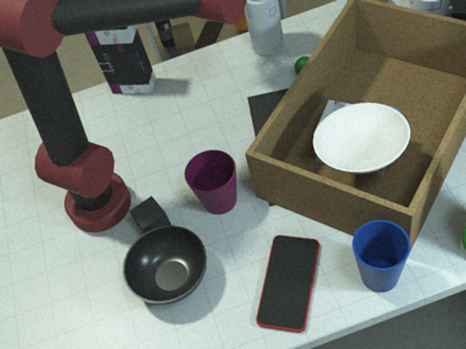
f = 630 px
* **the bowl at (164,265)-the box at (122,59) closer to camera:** bowl
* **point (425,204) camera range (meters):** 0.904
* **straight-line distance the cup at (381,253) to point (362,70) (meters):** 0.389
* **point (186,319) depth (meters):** 0.934
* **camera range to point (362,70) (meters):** 1.157
